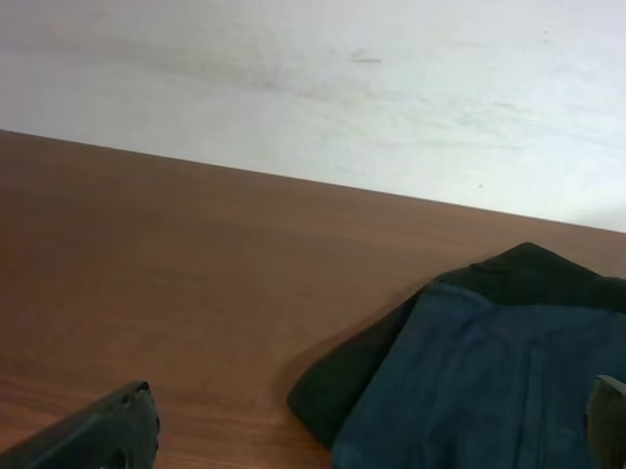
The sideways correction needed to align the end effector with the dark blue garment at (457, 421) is 5.2 cm right.
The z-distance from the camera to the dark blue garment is 28.2 cm.
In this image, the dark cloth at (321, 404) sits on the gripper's left.
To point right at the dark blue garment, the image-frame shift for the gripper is down.
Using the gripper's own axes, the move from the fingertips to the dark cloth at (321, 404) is 3.6 cm left, 14.9 cm down and 14.5 cm forward.
